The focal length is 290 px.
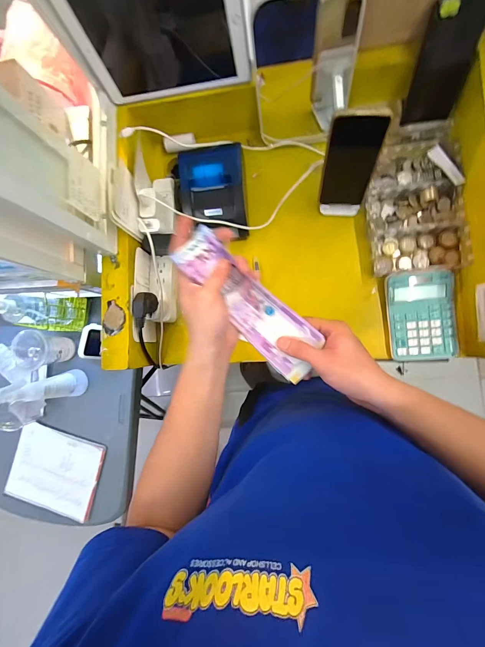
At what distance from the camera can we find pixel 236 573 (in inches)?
7.27

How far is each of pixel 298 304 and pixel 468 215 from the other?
29.8 cm

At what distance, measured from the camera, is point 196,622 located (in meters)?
0.167

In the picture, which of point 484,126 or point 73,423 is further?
point 73,423

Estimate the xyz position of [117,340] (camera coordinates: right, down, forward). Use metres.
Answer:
(-0.204, 0.028, 0.480)

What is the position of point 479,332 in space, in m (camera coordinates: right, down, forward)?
(0.363, 0.014, 0.449)

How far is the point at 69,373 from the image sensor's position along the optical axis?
0.734m

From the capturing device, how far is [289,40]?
0.797 meters

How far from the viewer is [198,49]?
67.4 cm

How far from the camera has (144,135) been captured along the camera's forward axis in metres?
0.590

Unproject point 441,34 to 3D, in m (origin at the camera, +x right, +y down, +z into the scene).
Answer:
(0.363, -0.529, 0.537)

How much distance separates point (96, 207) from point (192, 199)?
0.160 m

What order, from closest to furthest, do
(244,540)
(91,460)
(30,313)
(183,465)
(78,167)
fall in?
1. (244,540)
2. (183,465)
3. (78,167)
4. (30,313)
5. (91,460)

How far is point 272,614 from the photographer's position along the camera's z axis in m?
0.163

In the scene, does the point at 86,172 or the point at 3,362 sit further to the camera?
the point at 3,362

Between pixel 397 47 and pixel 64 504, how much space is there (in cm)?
117.5

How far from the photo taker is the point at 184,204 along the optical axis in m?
0.518

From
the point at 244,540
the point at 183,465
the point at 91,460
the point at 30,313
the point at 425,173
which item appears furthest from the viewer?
the point at 91,460

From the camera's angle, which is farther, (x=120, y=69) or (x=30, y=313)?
(x=30, y=313)

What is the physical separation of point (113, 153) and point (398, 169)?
19.12 inches

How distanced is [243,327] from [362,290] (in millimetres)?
275

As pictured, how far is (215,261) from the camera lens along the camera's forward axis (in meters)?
0.364

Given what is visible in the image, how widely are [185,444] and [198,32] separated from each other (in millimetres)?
848
